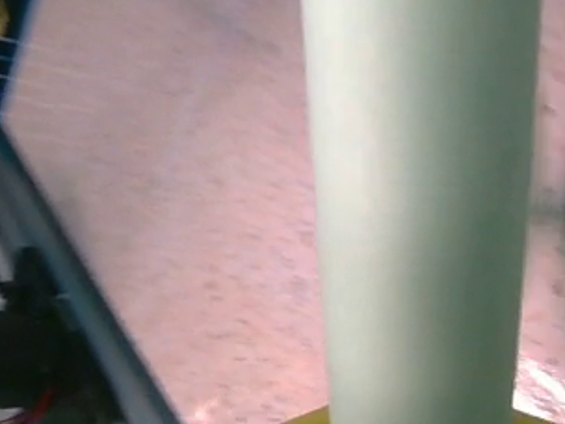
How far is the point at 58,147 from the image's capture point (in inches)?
23.28

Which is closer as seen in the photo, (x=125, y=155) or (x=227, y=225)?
(x=227, y=225)

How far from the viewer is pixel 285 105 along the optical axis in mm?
347

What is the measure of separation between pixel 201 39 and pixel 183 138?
0.057 m

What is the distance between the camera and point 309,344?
0.316m

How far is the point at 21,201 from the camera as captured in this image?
0.637 meters

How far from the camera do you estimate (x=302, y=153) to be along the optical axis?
1.094 feet

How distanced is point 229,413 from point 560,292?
7.61 inches

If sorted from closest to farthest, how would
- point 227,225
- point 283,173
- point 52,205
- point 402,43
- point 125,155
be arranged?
point 402,43 < point 283,173 < point 227,225 < point 125,155 < point 52,205

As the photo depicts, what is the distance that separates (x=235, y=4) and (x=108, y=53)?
0.542 ft

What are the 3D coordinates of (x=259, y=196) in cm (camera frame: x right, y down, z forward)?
(-1.0, -0.8, 35.7)

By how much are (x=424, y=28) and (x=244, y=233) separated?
0.328 m

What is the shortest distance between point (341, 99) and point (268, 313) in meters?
0.305

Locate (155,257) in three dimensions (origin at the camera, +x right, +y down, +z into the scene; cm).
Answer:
(-7.1, 2.5, 43.9)

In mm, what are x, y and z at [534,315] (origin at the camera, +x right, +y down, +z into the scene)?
(80, 33, 225)

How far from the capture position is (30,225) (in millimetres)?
613

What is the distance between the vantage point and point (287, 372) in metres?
0.327

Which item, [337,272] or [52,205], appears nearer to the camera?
[337,272]

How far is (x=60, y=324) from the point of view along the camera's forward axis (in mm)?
516

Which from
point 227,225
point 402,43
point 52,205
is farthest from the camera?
point 52,205

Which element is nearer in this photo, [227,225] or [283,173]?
[283,173]

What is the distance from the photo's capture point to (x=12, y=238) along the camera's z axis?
64.7cm

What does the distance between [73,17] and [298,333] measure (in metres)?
0.385
